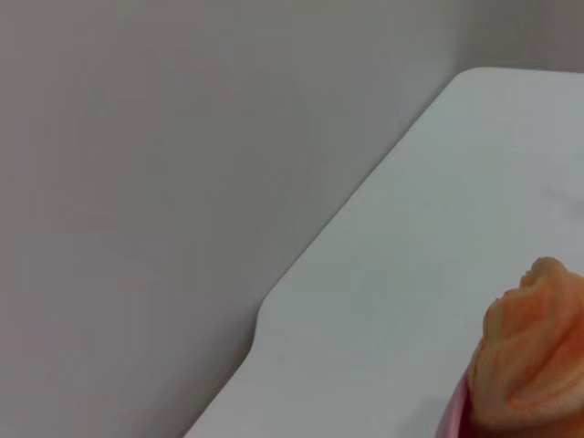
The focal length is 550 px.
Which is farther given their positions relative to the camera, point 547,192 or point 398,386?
point 547,192

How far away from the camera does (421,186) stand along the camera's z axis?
50.4 cm

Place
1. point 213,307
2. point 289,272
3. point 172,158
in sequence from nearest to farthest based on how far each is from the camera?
point 172,158 < point 213,307 < point 289,272

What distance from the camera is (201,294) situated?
0.396 metres

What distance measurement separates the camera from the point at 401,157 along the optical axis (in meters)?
0.546

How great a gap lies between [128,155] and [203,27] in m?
0.093

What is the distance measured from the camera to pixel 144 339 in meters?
0.365

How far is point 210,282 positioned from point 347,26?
0.774 feet

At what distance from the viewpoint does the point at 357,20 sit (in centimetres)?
46.7

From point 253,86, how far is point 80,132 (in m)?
0.135

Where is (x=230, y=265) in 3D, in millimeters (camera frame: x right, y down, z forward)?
(-41, 33, 414)

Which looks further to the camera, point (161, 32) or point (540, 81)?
point (540, 81)

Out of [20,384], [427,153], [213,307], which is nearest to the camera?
[20,384]

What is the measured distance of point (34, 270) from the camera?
0.295m

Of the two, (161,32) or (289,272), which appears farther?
(289,272)

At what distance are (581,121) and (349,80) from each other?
8.43 inches

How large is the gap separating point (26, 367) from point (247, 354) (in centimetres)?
18.6

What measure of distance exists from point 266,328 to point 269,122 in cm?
15.7

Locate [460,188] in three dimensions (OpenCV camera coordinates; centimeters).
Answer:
(15.2, -2.9, 48.6)

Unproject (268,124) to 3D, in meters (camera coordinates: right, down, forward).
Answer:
(-0.013, -0.072, 0.412)

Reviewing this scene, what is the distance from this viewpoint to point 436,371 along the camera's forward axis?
0.357 metres

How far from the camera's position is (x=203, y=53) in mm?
349

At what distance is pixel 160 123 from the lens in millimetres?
336
